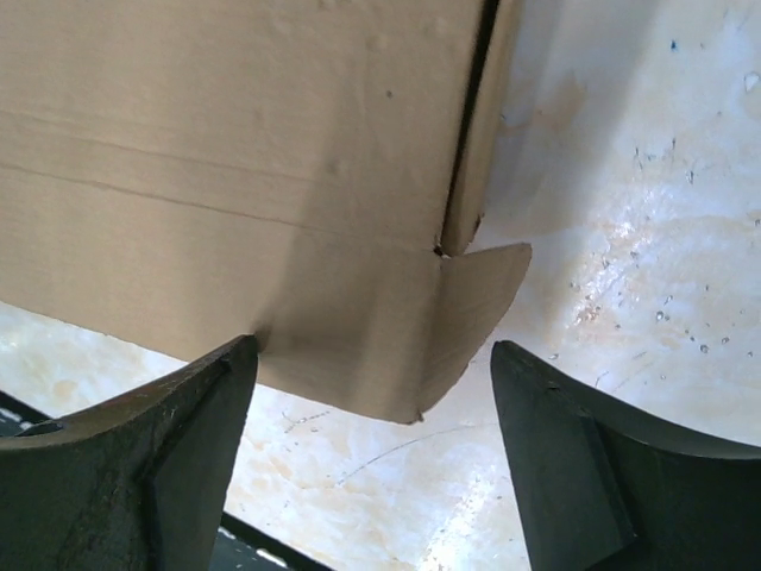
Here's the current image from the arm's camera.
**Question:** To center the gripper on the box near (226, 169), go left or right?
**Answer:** Left.

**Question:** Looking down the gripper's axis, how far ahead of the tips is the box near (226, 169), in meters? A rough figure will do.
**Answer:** Approx. 0.04 meters.

